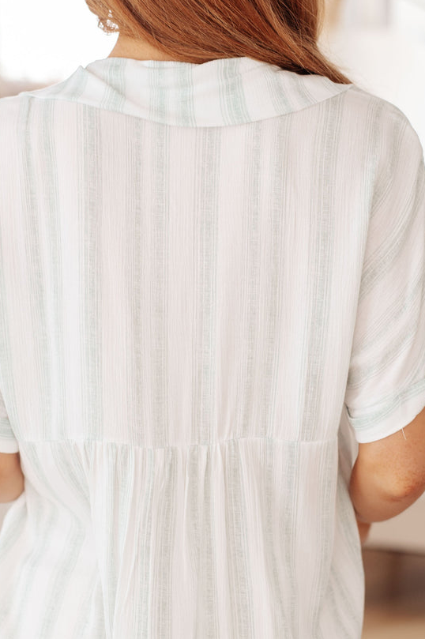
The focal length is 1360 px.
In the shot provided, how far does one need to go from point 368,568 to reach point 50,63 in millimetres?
1921

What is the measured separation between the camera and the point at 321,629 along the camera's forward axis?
1.02 m

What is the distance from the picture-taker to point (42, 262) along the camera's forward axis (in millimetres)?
937

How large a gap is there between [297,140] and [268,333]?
0.13m

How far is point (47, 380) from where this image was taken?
3.14 feet

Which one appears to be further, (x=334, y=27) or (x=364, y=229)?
(x=334, y=27)

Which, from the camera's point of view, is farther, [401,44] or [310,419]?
[401,44]

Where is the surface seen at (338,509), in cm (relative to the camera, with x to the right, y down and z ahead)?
(10, 15, 104)

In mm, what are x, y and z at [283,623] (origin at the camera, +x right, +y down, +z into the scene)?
(52, 219, 976)

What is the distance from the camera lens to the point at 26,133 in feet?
2.99

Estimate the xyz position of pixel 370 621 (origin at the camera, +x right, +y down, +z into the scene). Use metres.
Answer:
(0.46, 0.88, 3.95)

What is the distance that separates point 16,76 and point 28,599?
3.30 meters

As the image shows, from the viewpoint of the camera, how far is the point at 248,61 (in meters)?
0.93

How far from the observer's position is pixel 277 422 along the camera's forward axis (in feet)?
3.17

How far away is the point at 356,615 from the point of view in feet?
3.48

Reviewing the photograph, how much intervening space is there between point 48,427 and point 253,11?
0.32 meters

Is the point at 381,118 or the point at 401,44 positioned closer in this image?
the point at 381,118

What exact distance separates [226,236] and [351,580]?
30 centimetres

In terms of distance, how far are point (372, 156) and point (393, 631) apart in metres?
3.13

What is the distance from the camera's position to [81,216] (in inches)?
36.2

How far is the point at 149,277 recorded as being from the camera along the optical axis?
0.93m
